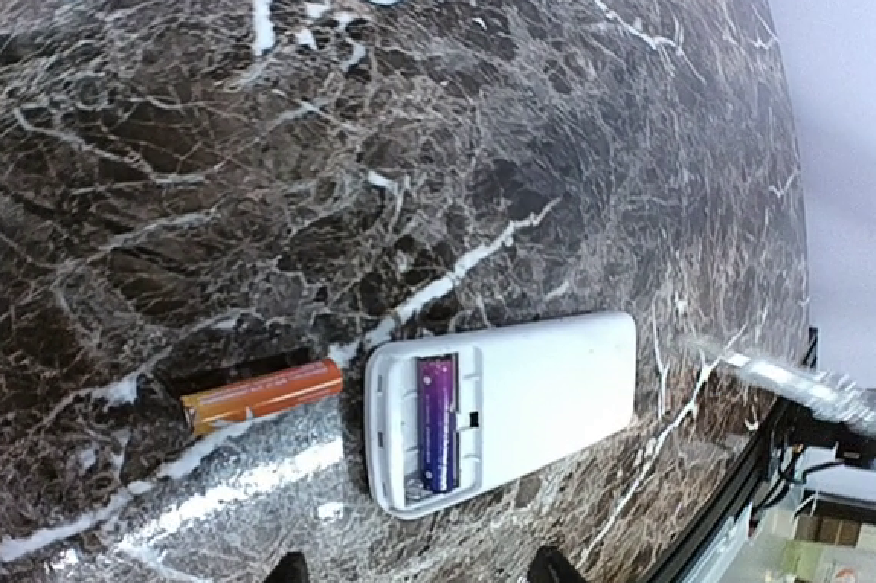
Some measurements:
<question>To list the orange battery at x=261, y=394 ahead of the purple battery at x=438, y=425 when naming things across the image from one edge to the other, which edge, left or right, do you begin at? Return JSON.</question>
<answer>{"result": "left"}</answer>
<question>Should I tell a person facing the camera to turn to their left from the orange battery at x=261, y=394 to find the purple battery at x=438, y=425? Return JSON.</question>
<answer>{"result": "yes"}</answer>
